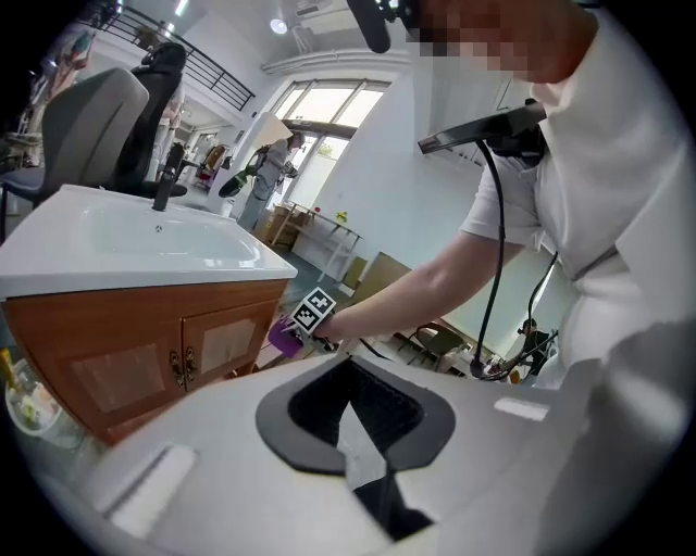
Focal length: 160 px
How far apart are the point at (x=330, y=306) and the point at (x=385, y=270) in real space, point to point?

218.5 cm

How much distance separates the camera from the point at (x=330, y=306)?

38.8 cm

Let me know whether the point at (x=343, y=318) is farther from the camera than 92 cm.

no

